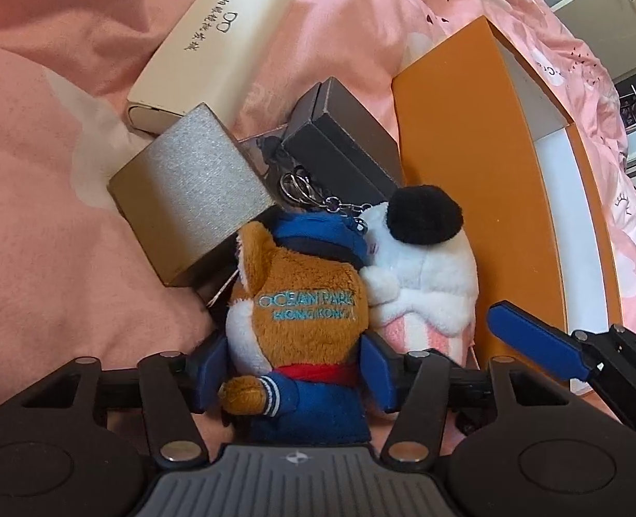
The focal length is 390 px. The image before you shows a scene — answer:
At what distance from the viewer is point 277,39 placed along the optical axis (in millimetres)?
239

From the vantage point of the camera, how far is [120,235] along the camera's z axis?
0.14 meters

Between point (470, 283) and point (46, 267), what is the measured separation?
0.17 meters

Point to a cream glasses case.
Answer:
[212, 51]

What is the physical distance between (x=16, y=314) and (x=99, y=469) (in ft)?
0.17

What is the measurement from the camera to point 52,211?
105 millimetres

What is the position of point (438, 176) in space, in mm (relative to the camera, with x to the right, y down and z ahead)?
(91, -61, 278)

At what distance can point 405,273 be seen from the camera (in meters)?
0.17

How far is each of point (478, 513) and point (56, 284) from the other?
0.12m

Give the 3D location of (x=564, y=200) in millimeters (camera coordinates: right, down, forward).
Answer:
(287, -63, 381)

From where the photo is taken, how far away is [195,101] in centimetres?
18.9

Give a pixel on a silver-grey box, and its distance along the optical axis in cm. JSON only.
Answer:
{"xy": [191, 191], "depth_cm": 15.4}

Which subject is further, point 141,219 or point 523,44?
point 523,44

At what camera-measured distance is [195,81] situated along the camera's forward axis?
19.2cm

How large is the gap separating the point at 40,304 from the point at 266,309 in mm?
77

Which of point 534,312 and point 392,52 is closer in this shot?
point 534,312

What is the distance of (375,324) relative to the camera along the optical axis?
169mm

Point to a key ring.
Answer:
(295, 188)

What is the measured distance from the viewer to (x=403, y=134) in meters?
0.32

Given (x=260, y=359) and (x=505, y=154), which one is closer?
(x=260, y=359)
